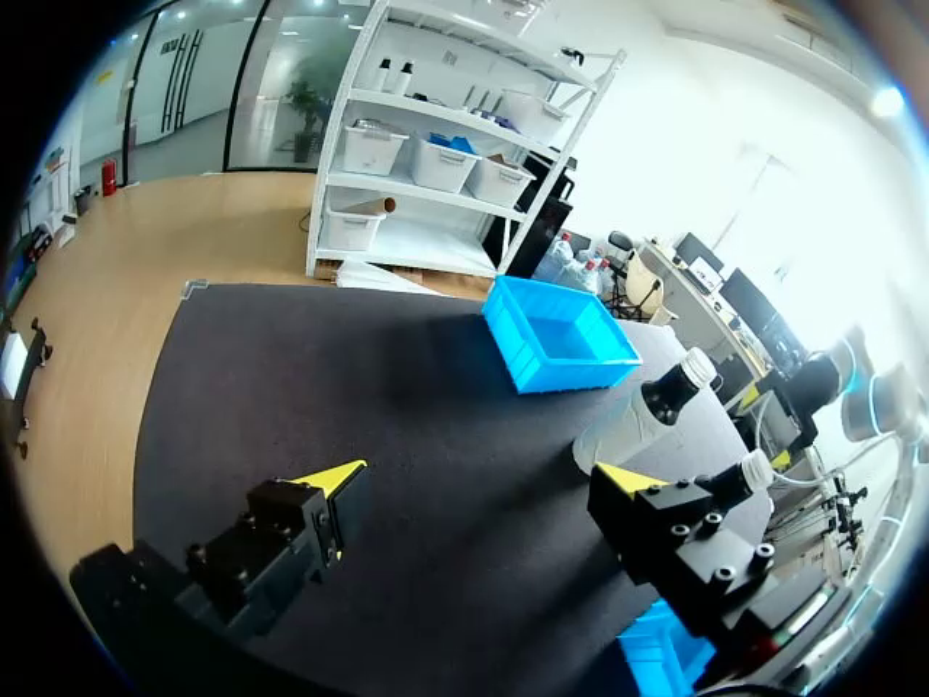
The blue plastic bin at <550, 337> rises 72 mm from the table.
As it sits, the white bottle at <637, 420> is 191 mm tall.
